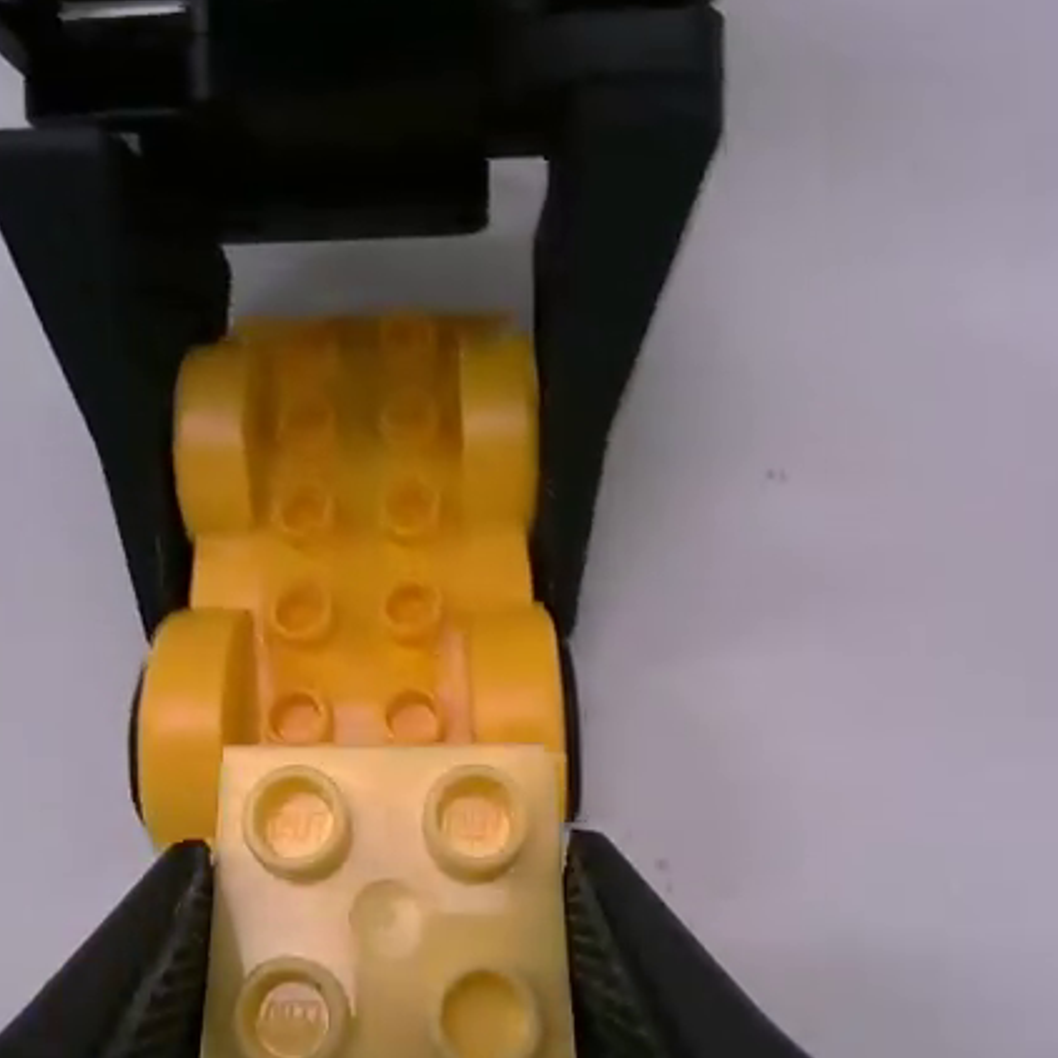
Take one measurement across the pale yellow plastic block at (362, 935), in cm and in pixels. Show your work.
Actual size: about 3.1 cm
Edge pixels: (214, 935), (562, 935)
Size in pixels = 562 - 214 = 348 px
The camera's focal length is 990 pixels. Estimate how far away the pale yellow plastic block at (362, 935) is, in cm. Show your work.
Depth = focal length * actual size / size in pixels = 990 * 3.1 / 348 = 8.8 cm
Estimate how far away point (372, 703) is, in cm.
13.1
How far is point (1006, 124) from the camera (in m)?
0.219
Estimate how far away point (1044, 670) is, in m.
0.155
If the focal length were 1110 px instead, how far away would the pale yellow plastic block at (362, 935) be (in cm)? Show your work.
Depth = focal length * actual size / size in pixels = 1110 * 3.1 / 348 = 9.9 cm
